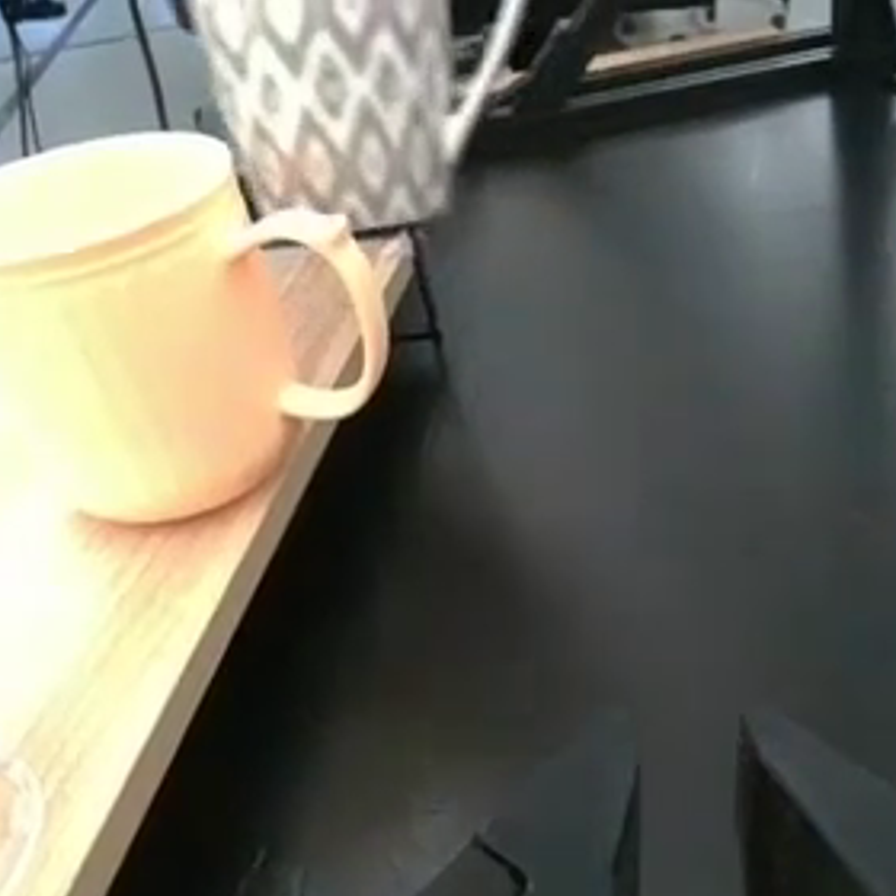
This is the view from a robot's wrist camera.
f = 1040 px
Is the yellow mug seen at (84, 254) too wide to fit between gripper fingers that open to 5.1 cm?
A) Yes
B) No
A
Direction check: does moving the yellow mug seen at (84, 254) to the handle seen at (289, 225) mean going left or right in the image?
A) right
B) left
A
